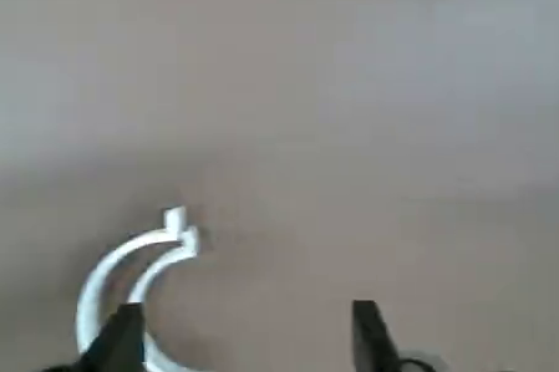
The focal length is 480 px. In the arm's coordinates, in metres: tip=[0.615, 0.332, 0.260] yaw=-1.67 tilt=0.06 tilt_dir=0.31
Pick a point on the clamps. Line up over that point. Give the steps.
Clamps: at (92, 302)
Where the gripper would land: (276, 191)
Error right in the image ≈ -0.160 m
Error up in the image ≈ -0.097 m
Image right, in the arm's axes = (cos(yaw), sin(yaw)) = (cos(-1.67), sin(-1.67)) = (-0.099, -0.995)
Image up, in the arm's axes = (-sin(yaw), cos(yaw)) = (0.995, -0.099)
Move = error right × image right + error up × image up = -0.160 × (-0.099, -0.995) + (-0.097) × (0.995, -0.099) = (-0.081, 0.169) m
New position = tip + move = (0.615, 0.332) + (-0.081, 0.169) = (0.534, 0.501) m
Length of the move = √((-0.081)² + 0.169²) = 0.187 m
Already lined up (within 0.02 m)? 0.187 ≥ 0.02, so no
